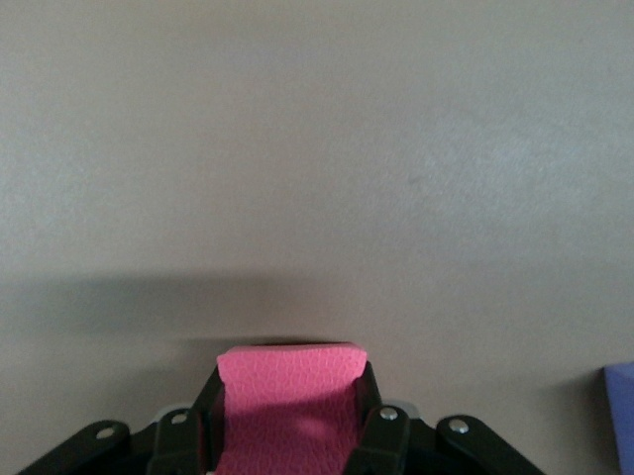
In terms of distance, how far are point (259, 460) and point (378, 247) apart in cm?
11.0

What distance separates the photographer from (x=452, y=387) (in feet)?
0.647

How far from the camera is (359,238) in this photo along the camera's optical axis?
0.649 feet

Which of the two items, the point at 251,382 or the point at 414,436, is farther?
the point at 251,382

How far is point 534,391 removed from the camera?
0.643ft

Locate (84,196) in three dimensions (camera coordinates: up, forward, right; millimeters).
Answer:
(23, 203, -125)

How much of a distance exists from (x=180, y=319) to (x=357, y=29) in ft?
0.581

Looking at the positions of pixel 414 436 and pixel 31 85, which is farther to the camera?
pixel 31 85

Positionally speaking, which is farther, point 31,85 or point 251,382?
point 31,85

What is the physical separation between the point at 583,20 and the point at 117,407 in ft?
1.036

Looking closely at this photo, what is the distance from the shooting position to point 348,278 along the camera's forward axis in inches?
7.81

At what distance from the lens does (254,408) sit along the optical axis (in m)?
0.144

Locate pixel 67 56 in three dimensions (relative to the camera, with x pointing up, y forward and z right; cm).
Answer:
(9.7, 20.3, -13.4)

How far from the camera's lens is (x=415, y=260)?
197mm

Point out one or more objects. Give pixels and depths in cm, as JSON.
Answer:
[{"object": "deep pink block", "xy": [288, 406], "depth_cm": 14.4}]

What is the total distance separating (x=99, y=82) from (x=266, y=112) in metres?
0.091

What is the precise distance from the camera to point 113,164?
20.2 cm

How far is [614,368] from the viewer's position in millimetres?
191
